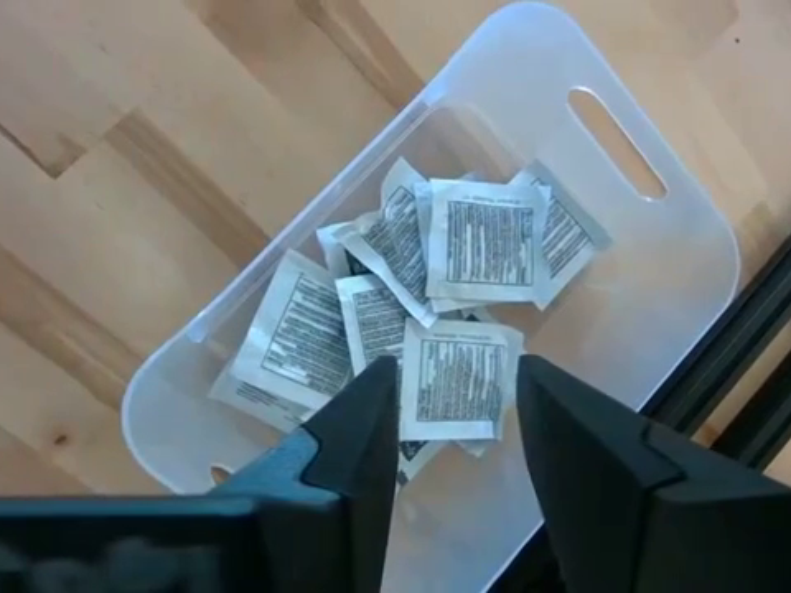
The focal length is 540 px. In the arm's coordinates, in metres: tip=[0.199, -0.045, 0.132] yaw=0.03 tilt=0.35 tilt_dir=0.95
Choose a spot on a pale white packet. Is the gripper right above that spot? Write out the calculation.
Pale white packet: at (460, 363)
Spot straight below the gripper: (383, 313)
Error right in the image ≈ 0.033 m
Error up in the image ≈ -0.022 m
Image right, in the arm's axes = (cos(yaw), sin(yaw)) = (cos(0.03), sin(0.03)) = (1.000, 0.030)
Image up, in the arm's axes = (-sin(yaw), cos(yaw)) = (-0.030, 1.000)
Move = error right * image right + error up * image up = 0.033 * (1.000, 0.030) + (-0.022) * (-0.030, 1.000) = (0.034, -0.021) m
New position = tip + move = (0.199, -0.045) + (0.034, -0.021) = (0.233, -0.066) m
Distance to move = sqrt(0.034^2 + (-0.021)^2) = 0.040 m
Lined up (within 0.02 m)? 0.040 >= 0.02, so no
